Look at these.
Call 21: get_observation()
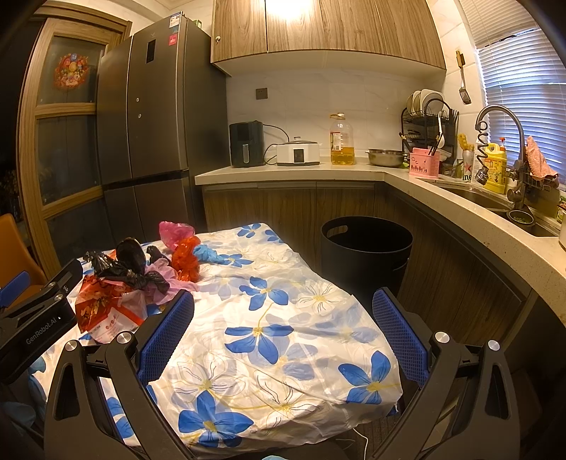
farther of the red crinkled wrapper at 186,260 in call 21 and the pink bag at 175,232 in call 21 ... pink bag
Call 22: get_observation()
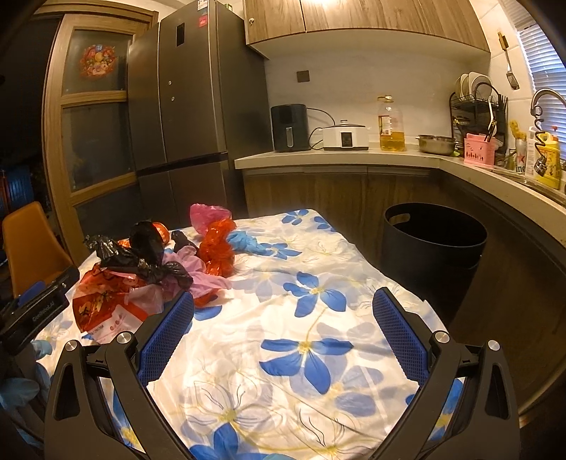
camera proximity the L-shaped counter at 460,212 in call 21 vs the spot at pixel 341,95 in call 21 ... L-shaped counter at 460,212 in call 21
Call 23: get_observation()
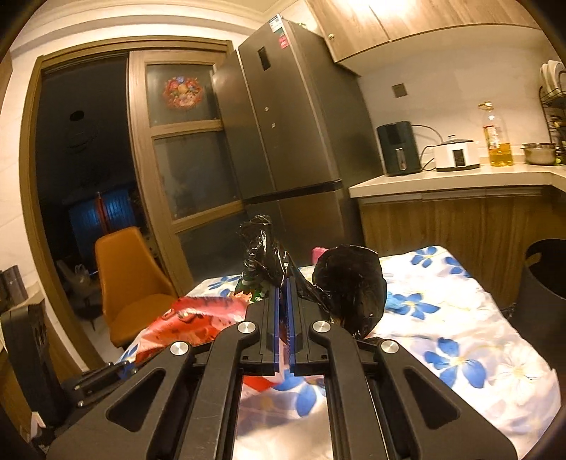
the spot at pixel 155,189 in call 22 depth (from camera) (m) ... 1.15
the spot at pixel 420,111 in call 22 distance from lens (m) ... 1.09
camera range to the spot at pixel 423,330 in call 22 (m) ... 0.07
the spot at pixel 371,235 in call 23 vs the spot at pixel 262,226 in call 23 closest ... spot at pixel 262,226 in call 23
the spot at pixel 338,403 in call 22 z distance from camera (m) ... 0.17
